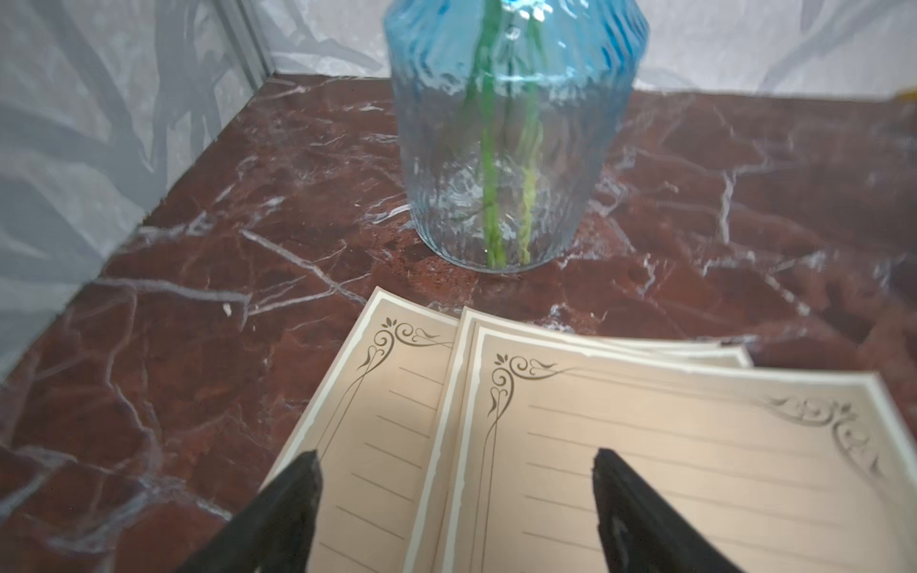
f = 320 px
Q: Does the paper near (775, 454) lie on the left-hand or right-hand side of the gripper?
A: Right
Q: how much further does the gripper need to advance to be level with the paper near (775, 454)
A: ~3.3 centimetres
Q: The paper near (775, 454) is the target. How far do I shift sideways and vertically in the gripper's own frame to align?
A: Right by 14.2 centimetres and down by 3.9 centimetres
